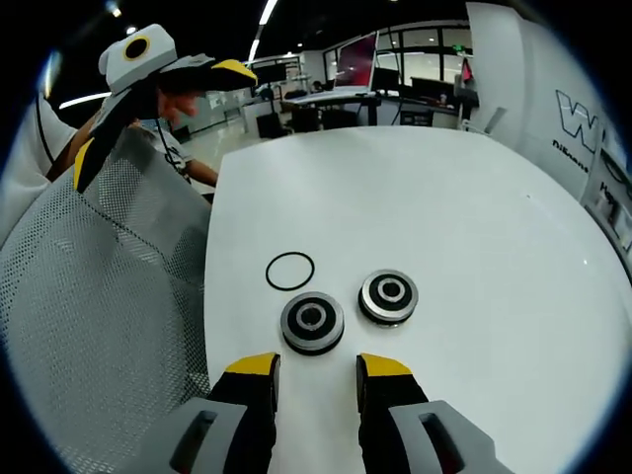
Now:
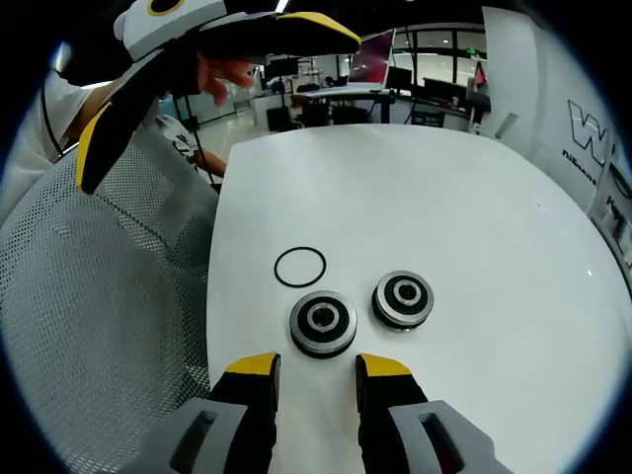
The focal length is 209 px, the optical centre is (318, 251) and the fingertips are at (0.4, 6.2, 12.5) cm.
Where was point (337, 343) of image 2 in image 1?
[325, 340]
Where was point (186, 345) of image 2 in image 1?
[186, 350]
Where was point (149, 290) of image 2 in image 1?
[149, 300]
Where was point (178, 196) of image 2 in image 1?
[172, 208]
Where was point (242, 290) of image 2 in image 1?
[236, 296]
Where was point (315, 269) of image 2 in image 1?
[304, 272]
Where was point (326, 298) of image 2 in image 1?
[314, 299]
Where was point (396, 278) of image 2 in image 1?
[380, 277]
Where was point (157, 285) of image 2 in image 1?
[157, 295]
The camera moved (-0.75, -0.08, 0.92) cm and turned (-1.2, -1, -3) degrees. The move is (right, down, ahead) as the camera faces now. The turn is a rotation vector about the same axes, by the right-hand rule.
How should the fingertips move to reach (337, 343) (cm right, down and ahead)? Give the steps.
Same point in image 1: (325, 340)
Lens distortion: too large to triangulate
Depth by eye ≈ 11.3 cm
Right of the camera ≈ 1.1 cm
Down from the camera ≈ 5.4 cm
From the fingertips = (right, down, depth) - fingertips = (1.1, 5.4, 11.3) - (0.4, 6.2, 12.5) = (0.7, -0.8, -1.2) cm
Between the fingers? yes
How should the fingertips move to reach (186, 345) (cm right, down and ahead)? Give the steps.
Same point in image 1: (186, 350)
Lens distortion: too large to triangulate
Depth by eye ≈ 13.5 cm
Right of the camera ≈ -11.0 cm
Down from the camera ≈ 7.8 cm
From the fingertips = (right, down, depth) - fingertips = (-11.0, 7.8, 13.5) - (0.4, 6.2, 12.5) = (-11.4, 1.6, 1.0) cm
Between the fingers? no
